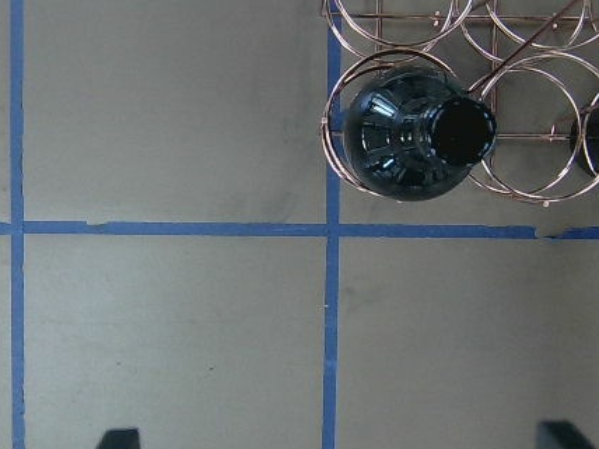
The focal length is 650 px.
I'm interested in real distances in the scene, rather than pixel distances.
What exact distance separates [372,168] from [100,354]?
29.6 cm

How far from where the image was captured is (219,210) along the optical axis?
498 millimetres

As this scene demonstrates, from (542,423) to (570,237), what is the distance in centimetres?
14.6

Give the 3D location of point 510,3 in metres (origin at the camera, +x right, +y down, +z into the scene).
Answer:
(0.158, -0.166, 0.481)

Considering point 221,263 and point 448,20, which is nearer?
point 448,20

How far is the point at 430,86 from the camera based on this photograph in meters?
0.318

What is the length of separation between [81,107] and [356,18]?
8.65 inches

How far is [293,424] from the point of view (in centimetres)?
51.2

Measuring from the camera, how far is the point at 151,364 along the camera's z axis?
509 mm

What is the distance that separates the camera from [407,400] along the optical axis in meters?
0.509

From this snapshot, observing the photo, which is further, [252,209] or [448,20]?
[252,209]

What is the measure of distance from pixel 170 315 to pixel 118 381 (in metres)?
0.067

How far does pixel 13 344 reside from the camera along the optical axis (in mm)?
509

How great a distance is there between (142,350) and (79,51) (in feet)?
0.776

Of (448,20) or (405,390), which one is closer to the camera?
(448,20)

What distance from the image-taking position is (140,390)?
511 millimetres

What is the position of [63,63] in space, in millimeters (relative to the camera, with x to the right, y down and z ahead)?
(-181, -123, 488)

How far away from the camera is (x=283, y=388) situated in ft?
1.672

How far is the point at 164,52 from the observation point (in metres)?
0.487

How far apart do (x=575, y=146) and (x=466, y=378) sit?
193mm

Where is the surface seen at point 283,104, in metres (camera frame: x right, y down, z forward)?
(-0.012, -0.092, 0.489)
